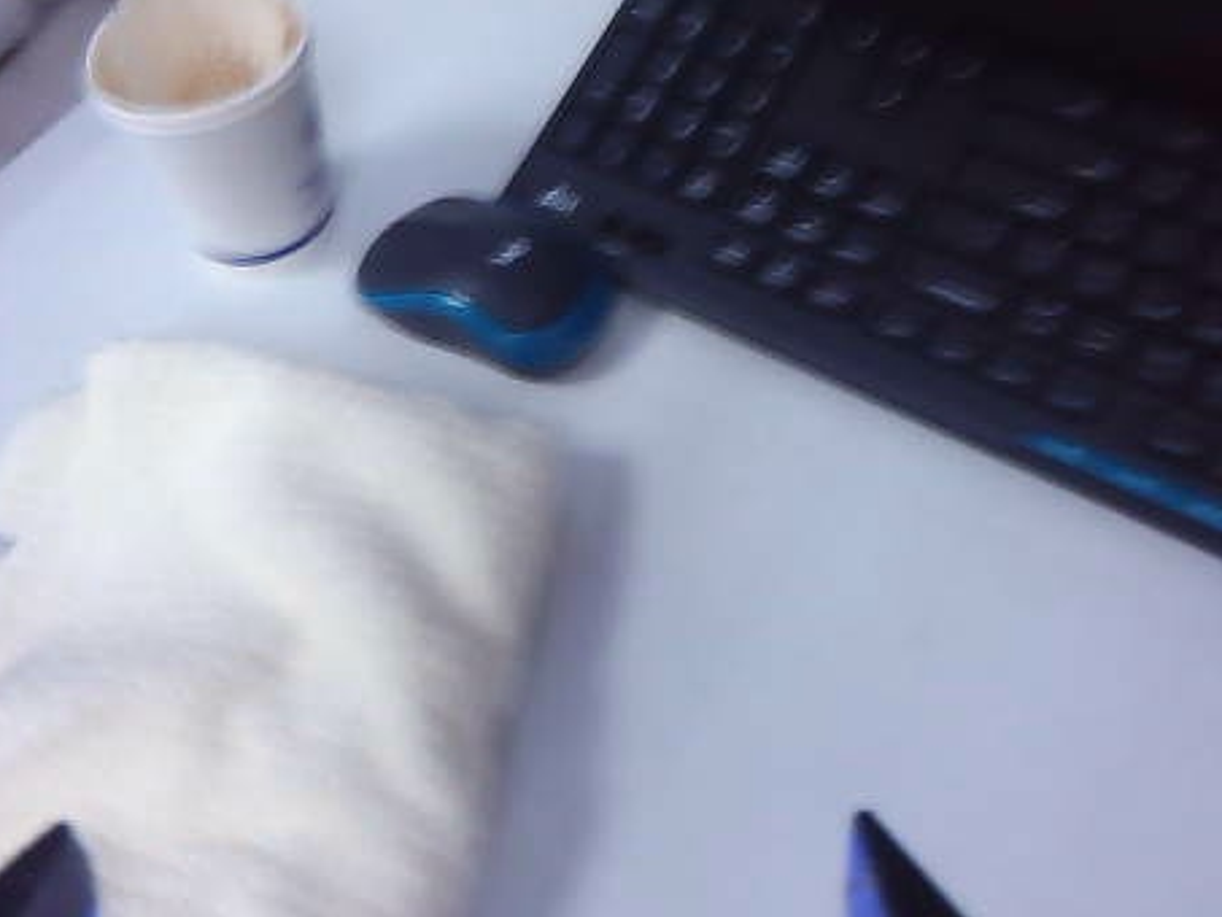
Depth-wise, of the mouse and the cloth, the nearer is the cloth.
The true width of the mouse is 5.5cm.
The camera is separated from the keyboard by 39.7cm.
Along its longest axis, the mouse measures 8.6cm.
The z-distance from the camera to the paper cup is 39.3cm.
